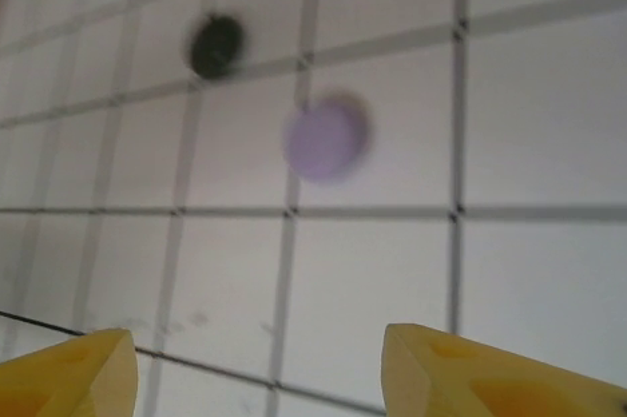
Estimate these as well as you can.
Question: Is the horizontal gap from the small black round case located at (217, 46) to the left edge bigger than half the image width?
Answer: no

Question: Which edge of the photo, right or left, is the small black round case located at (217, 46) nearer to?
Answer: left

